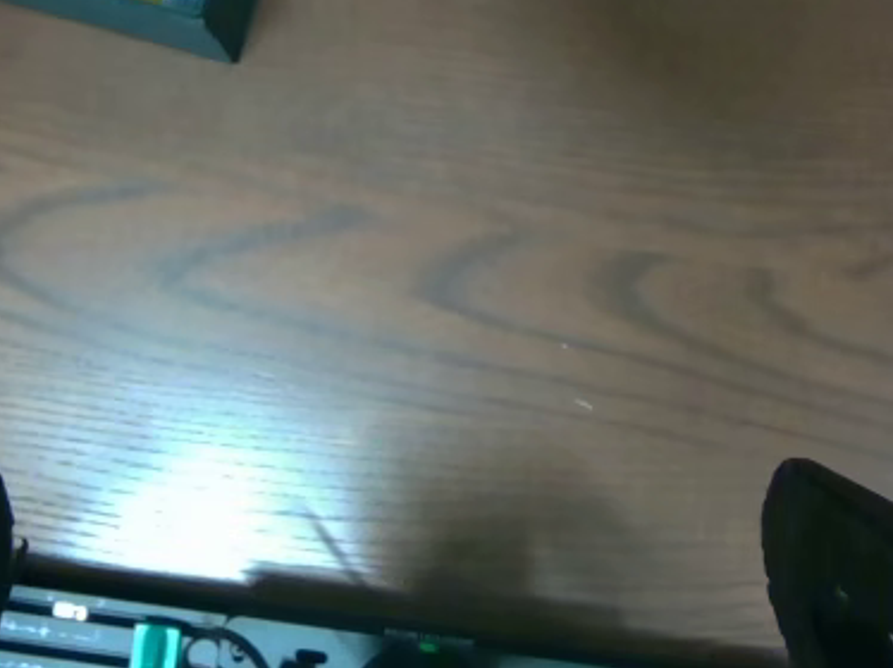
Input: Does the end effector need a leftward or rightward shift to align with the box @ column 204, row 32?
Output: left
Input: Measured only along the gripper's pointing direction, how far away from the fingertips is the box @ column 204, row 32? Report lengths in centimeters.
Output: 28.9 centimeters
